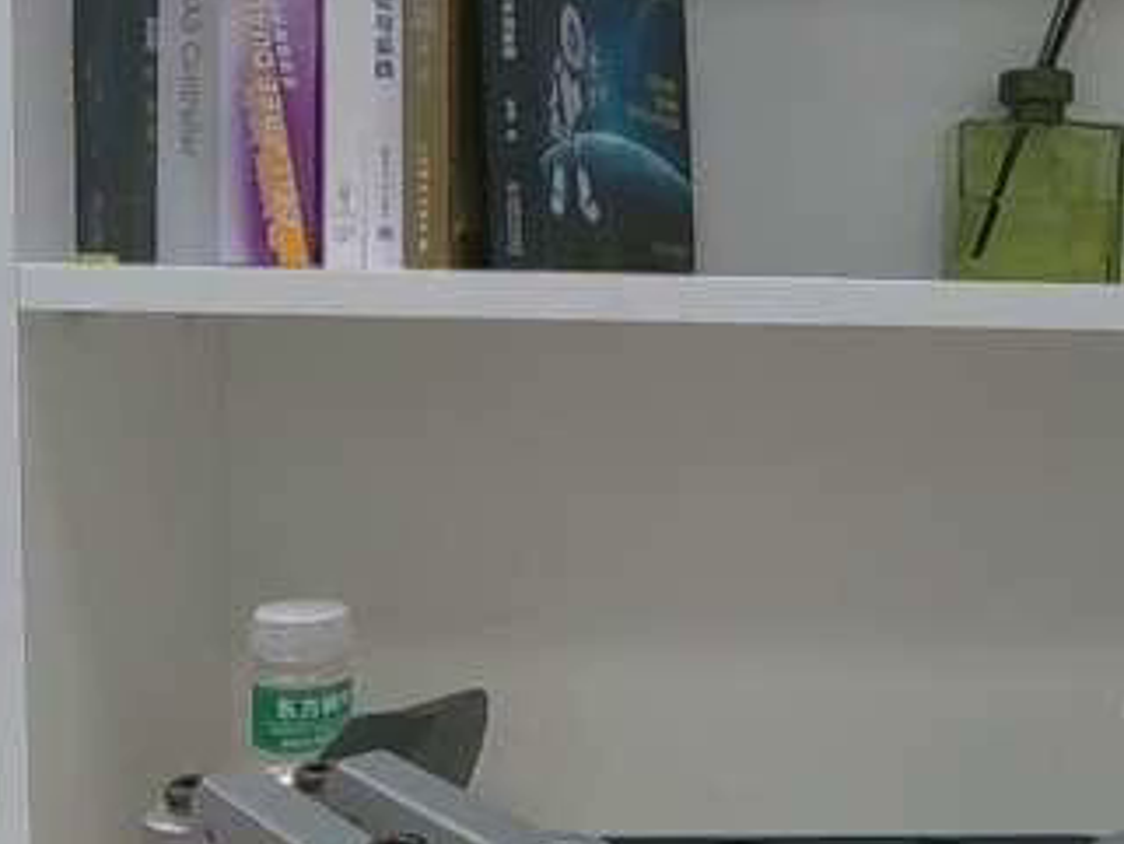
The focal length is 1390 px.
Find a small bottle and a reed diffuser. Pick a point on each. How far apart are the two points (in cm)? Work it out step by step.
Small bottle: at (295, 628), depth ≈ 55.3 cm
Reed diffuser: at (1034, 169), depth ≈ 73.3 cm
Gap across the image ≈ 39.7 cm
Depth gap = 73.3 - 55.3 = 18.0 cm
Straight-line distance = sqrt(gap across the image^2 + depth gap^2) = sqrt(39.7^2 + 18.0^2) = 43.6 cm
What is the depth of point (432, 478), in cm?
76.9
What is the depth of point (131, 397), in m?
0.63
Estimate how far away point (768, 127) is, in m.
0.76
